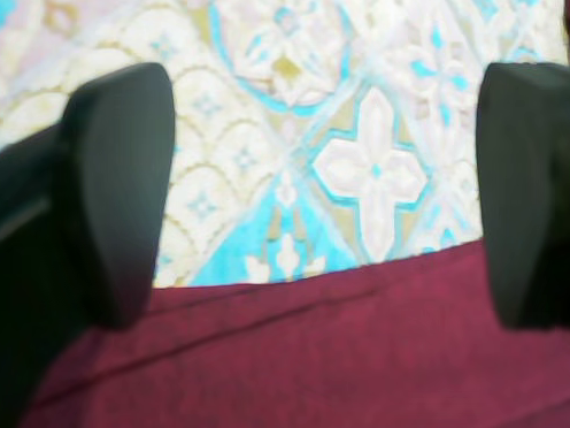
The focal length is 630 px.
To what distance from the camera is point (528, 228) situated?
0.08 metres

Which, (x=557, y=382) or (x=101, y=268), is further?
(x=557, y=382)

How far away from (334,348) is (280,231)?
0.06 meters

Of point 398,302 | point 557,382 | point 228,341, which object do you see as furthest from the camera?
point 557,382

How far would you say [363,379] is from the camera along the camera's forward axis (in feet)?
0.92

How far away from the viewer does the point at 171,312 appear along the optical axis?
9.20 inches

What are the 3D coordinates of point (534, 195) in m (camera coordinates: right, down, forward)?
(0.033, -0.002, 0.080)

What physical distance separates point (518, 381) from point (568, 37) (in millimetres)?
302

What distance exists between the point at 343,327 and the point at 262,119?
0.320 ft

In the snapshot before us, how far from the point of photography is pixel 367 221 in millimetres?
310

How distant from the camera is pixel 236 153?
0.26 meters

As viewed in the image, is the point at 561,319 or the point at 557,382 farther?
the point at 557,382

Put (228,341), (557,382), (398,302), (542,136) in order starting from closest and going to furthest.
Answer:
(542,136) → (228,341) → (398,302) → (557,382)

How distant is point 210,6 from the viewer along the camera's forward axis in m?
0.26

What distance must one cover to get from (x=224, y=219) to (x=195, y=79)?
5.7 centimetres

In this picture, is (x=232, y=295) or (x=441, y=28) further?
(x=441, y=28)

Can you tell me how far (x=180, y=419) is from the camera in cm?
22.4

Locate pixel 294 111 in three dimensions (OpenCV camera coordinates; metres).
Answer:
(0.005, -0.047, 0.283)

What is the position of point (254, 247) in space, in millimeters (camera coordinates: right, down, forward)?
(-12, 13, 263)

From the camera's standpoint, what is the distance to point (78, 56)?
0.720 ft

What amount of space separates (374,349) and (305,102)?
0.12 m

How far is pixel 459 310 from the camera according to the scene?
0.34m

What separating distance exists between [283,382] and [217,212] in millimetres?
71
